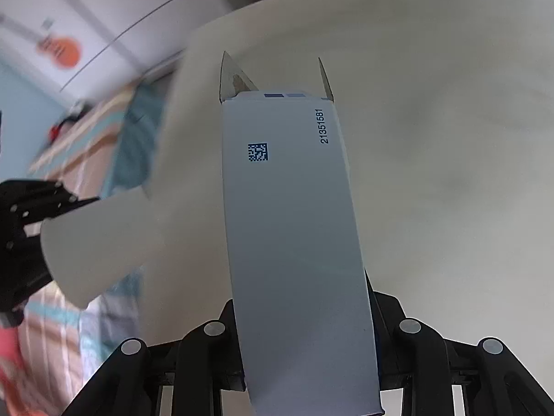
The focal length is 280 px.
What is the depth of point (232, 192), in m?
0.087
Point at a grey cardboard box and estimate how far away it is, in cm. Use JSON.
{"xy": [294, 228], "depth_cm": 8.5}
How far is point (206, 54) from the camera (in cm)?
35.7
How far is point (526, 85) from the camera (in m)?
0.204
